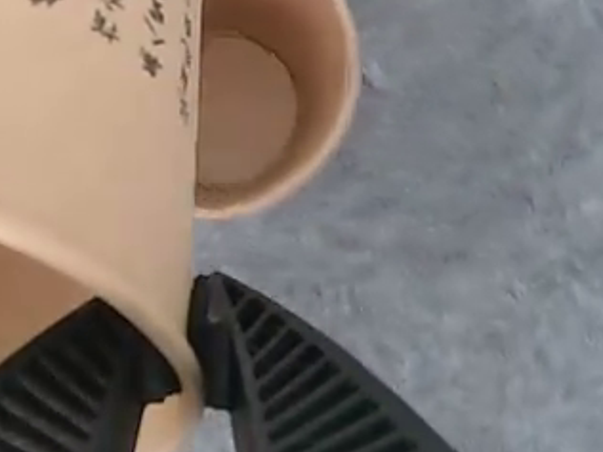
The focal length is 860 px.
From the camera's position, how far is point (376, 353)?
0.307 metres

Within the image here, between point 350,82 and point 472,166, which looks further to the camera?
point 472,166

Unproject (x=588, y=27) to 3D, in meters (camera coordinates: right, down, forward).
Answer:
(0.104, -0.072, 0.314)

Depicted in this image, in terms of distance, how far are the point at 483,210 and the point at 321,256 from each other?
0.060 metres

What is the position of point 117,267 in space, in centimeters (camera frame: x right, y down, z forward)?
(-2.2, 0.5, 10.2)

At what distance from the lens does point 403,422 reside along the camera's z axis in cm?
10.0

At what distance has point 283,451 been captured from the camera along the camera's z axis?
9.7 cm

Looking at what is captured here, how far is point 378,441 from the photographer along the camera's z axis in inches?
3.85

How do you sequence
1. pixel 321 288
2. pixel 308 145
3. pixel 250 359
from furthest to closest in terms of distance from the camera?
pixel 321 288
pixel 308 145
pixel 250 359

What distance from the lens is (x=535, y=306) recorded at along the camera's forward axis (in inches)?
12.20

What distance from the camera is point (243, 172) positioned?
0.958 ft

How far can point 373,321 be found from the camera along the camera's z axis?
30.8cm

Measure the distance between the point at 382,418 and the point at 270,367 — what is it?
1.8cm

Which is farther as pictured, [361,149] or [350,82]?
[361,149]

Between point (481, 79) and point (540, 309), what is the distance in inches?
3.32

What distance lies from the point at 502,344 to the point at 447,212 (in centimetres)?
4.9

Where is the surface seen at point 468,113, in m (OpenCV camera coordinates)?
(0.060, -0.041, 0.311)

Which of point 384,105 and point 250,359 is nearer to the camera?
point 250,359

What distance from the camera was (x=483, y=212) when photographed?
310 mm

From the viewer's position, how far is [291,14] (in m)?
0.244

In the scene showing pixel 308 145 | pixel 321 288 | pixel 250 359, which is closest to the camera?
pixel 250 359

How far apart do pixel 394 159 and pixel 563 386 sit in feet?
0.320

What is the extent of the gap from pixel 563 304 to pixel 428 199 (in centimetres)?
5.9
